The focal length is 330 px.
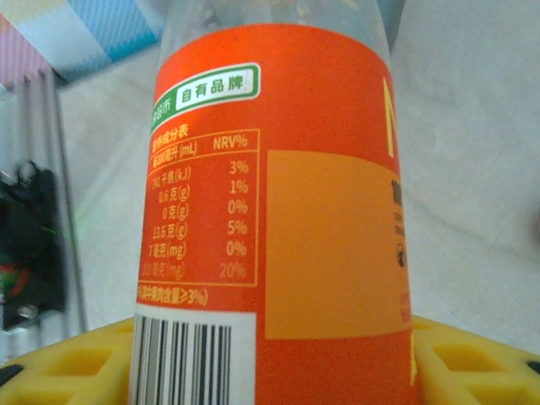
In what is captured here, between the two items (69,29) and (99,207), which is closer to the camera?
(99,207)

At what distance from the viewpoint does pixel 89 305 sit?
354 mm

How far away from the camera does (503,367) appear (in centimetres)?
6.3

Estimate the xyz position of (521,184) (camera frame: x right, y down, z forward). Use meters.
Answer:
(0.250, -0.019, 0.320)

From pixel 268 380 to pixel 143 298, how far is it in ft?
0.094

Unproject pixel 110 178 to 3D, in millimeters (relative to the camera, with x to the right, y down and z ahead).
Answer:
(-200, -32, 423)

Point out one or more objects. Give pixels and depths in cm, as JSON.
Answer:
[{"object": "bottle", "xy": [278, 169], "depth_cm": 5.6}]

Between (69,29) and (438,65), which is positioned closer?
(438,65)

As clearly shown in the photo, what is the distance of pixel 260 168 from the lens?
2.19 inches

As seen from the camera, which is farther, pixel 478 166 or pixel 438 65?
pixel 438 65

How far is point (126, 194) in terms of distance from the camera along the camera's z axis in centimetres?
40.7

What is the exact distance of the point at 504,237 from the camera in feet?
0.994

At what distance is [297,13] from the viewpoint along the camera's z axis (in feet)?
0.206

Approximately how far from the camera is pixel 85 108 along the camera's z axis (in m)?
0.490

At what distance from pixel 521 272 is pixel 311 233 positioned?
324 mm

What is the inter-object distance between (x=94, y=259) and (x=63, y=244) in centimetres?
4.8

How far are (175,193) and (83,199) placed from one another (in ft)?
1.363

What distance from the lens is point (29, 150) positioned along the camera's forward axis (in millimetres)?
473
